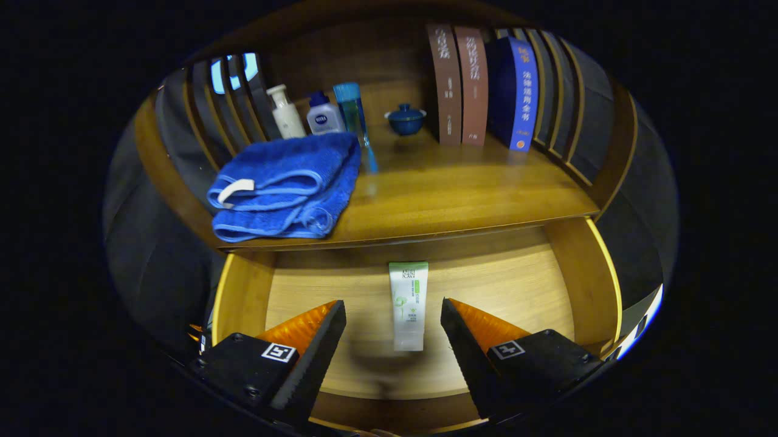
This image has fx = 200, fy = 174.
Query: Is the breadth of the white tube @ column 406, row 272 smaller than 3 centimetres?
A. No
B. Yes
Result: A.
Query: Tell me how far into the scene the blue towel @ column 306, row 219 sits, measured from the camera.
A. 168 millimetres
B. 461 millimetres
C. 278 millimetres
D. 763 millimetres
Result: A.
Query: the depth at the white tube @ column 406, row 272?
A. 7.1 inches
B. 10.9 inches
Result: B.
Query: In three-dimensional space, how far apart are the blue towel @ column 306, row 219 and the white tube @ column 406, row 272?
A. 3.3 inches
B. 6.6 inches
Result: B.
